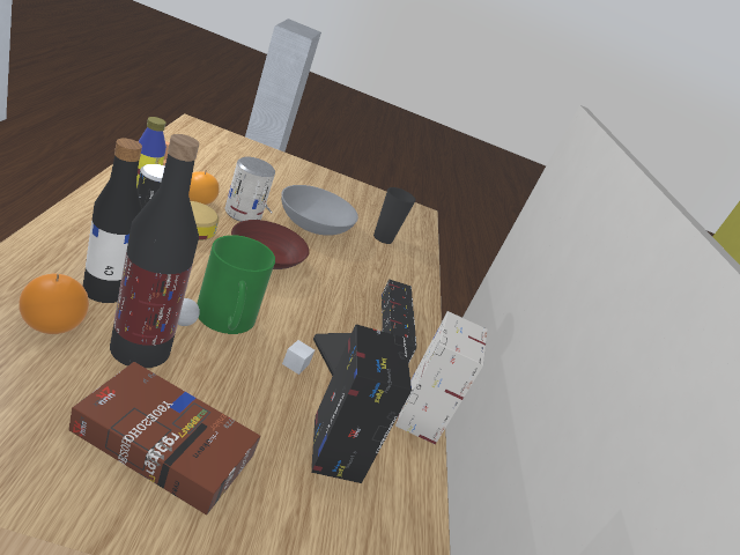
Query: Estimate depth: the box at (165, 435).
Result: 25.1 inches
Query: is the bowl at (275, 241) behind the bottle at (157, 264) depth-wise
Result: Yes
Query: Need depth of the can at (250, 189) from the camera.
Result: 43.7 inches
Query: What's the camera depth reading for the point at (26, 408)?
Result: 25.4 inches
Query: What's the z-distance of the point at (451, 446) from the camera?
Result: 56.5 inches
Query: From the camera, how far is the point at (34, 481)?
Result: 22.9 inches
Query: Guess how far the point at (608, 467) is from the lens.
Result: 31.6 inches
